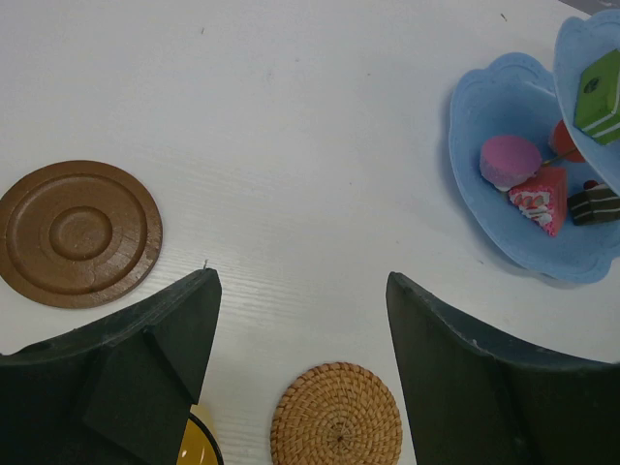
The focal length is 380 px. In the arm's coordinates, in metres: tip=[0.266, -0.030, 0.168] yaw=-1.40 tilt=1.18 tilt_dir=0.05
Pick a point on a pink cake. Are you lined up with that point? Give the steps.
Pink cake: at (539, 198)
Spot straight below the gripper: (252, 309)
Offset right in the picture ~ 0.266 m
Offset up in the picture ~ 0.110 m
Picture right, in the arm's axes = (cos(yaw), sin(yaw)) = (cos(-1.40), sin(-1.40)) = (0.170, -0.985)
Picture up, in the arm's axes = (-sin(yaw), cos(yaw)) = (0.985, 0.170)
Move = offset right * picture right + offset up * picture up = 0.266 * (0.170, -0.985) + 0.110 * (0.985, 0.170) = (0.154, -0.243) m
Goal = tip + move = (0.266, -0.030) + (0.154, -0.243) = (0.420, -0.273) m
Distance to move = sqrt(0.154**2 + (-0.243)**2) = 0.288 m
Lined up (within 0.02 m)? 0.288 >= 0.02, so no
